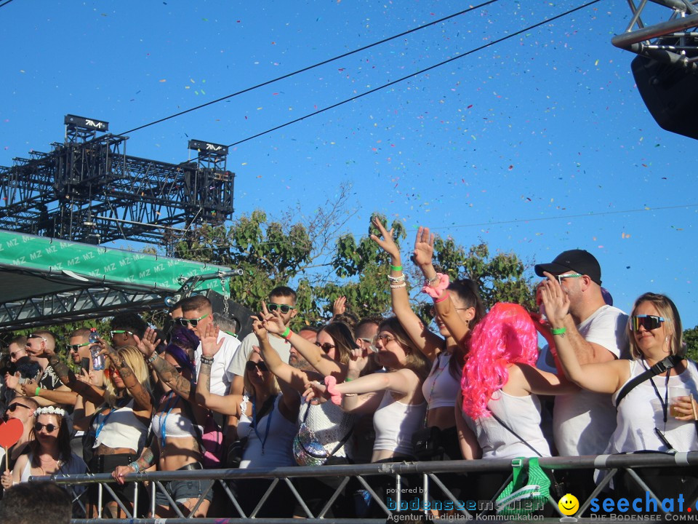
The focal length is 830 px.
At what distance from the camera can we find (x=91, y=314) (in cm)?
1382

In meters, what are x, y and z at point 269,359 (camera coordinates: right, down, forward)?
(-0.48, 0.59, 5.00)

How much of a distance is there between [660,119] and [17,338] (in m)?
6.51

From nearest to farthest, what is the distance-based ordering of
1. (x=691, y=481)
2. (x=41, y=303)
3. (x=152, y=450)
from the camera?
(x=691, y=481) → (x=152, y=450) → (x=41, y=303)

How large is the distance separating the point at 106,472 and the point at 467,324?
288 centimetres

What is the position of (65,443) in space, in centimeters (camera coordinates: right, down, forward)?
(-227, 145, 657)

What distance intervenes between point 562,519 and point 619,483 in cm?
32

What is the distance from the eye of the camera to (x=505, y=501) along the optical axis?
3606 millimetres

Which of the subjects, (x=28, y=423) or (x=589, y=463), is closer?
(x=589, y=463)

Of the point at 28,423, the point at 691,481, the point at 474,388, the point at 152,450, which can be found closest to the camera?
the point at 691,481

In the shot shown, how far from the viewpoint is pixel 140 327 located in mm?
6764

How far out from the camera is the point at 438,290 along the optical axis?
438 cm

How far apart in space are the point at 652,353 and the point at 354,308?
39.6 feet

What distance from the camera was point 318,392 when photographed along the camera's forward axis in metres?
4.54

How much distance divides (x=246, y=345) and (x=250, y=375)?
43cm

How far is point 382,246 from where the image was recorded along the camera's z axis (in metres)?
4.65

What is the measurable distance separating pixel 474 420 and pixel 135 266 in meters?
8.86

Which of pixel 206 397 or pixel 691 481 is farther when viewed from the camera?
pixel 206 397

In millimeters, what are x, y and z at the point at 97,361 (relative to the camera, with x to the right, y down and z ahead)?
(-1907, 754, 6233)

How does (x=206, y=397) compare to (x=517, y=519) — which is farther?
(x=206, y=397)

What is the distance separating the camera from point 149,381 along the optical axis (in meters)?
6.64

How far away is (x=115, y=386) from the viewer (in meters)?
6.64

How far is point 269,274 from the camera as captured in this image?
745 inches
